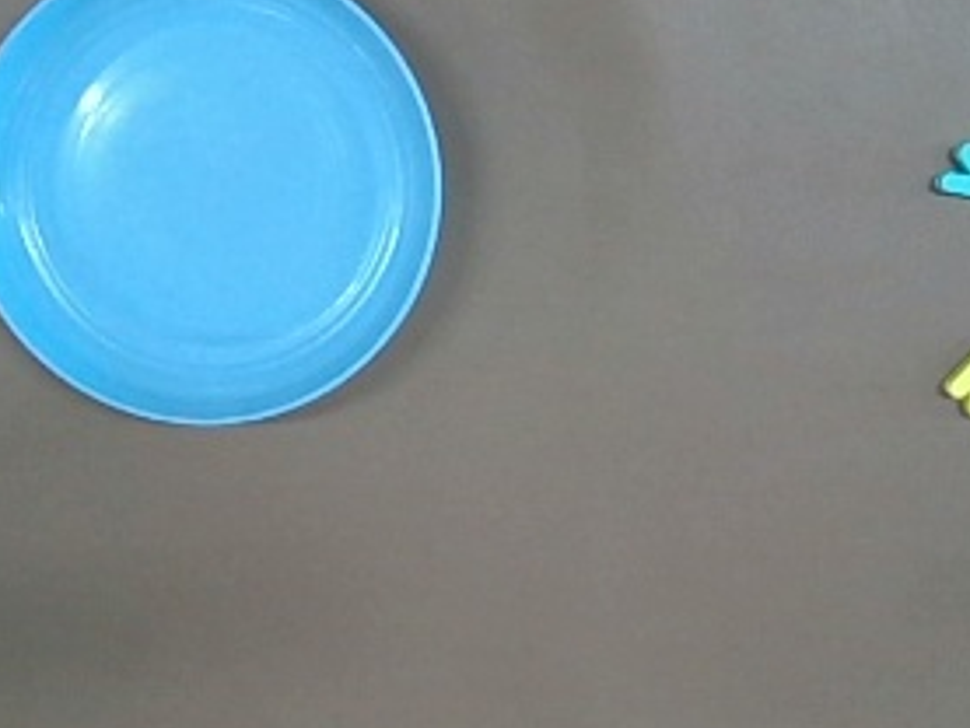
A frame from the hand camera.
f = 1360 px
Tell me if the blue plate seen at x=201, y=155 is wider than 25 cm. No.
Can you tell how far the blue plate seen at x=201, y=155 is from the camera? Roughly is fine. Approximately 58 cm.
